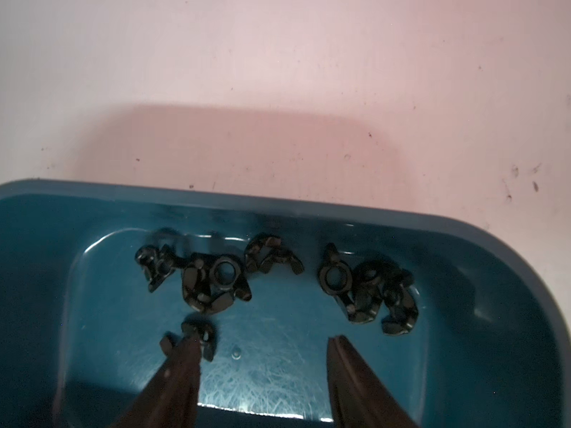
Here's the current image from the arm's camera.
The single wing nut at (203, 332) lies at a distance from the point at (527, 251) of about 8.0 inches.
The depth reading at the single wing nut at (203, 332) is 5.8 inches.
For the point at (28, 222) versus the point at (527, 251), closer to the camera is the point at (28, 222).
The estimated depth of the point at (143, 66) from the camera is 6.4 inches.
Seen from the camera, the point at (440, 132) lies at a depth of 6.4 inches.
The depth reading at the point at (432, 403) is 5.6 inches.
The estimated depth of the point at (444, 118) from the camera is 6.4 inches.
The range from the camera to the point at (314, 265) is 6.0 inches.
